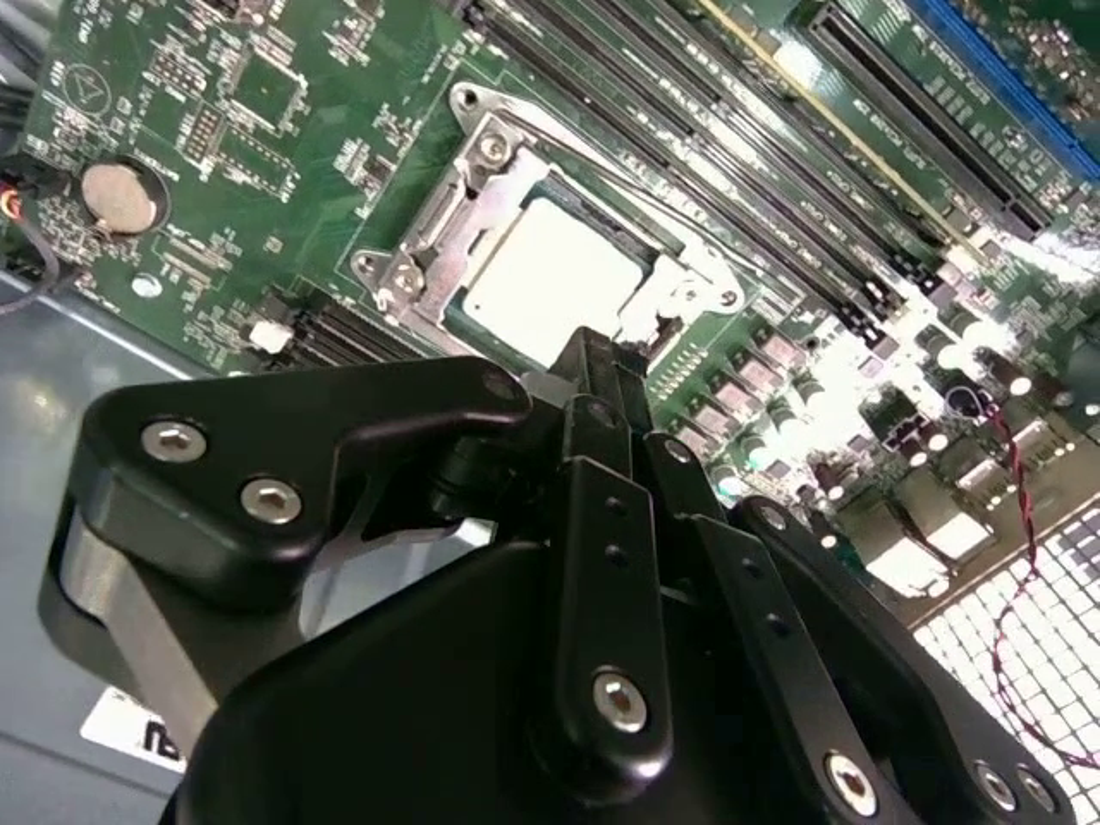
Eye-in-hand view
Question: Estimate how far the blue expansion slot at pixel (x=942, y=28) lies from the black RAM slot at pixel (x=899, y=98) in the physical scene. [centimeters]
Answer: 1.8

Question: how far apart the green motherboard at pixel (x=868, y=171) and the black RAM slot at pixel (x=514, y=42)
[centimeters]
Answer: 10.1

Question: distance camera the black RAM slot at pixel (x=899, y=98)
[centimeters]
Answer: 17.2

